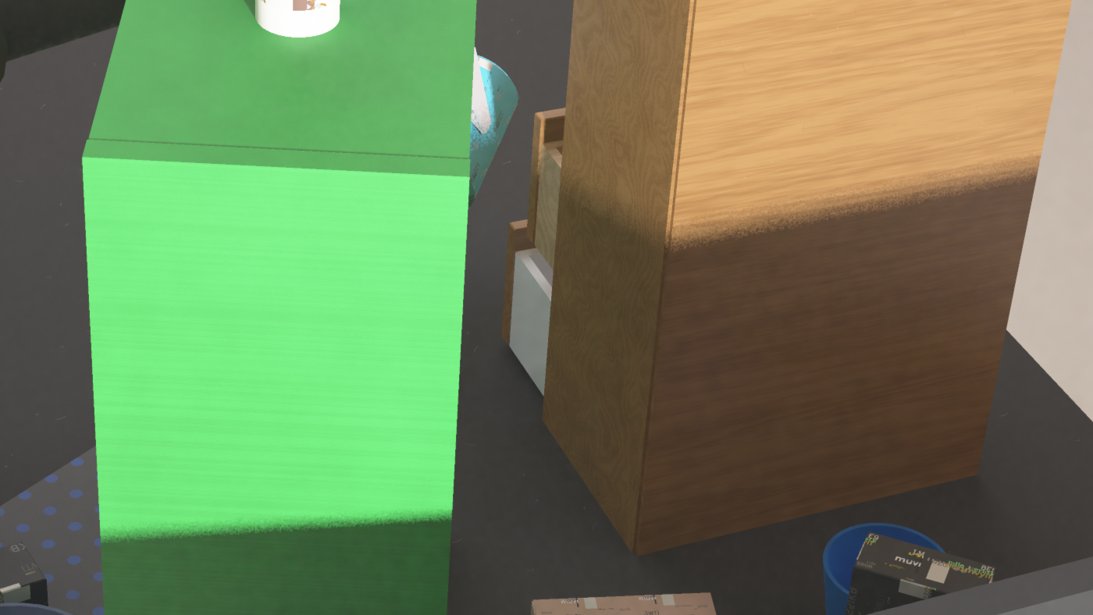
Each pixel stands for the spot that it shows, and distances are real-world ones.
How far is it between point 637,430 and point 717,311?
0.381 feet

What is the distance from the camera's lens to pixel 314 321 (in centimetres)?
127.1

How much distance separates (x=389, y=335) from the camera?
50.24 inches

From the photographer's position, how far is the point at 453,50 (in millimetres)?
1319

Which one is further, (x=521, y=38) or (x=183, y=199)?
(x=521, y=38)

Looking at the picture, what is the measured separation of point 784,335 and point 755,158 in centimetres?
16.4

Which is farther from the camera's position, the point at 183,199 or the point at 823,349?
the point at 823,349

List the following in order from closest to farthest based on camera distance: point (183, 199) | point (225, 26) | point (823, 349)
point (183, 199) → point (225, 26) → point (823, 349)

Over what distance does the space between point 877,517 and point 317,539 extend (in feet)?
2.47

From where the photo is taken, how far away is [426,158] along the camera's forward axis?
4.049 ft

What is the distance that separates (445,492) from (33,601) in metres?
0.60

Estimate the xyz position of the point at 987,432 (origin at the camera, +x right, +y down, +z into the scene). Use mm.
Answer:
(352, 100, 2101)

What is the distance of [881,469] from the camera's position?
2.01m

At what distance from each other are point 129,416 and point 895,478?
86.2cm

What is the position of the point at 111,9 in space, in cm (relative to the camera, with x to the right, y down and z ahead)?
(-30.5, -20.9, 184.5)

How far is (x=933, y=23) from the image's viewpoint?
5.820 feet

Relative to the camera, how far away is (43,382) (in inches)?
81.89

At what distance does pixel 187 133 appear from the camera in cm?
124.1

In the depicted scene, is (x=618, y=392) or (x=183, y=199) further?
(x=618, y=392)

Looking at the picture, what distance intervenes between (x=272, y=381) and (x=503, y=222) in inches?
40.34

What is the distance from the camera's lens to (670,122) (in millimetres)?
1749

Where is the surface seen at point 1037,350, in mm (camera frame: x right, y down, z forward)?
(671, 58, 3598)

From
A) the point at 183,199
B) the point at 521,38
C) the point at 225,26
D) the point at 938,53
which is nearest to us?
the point at 183,199
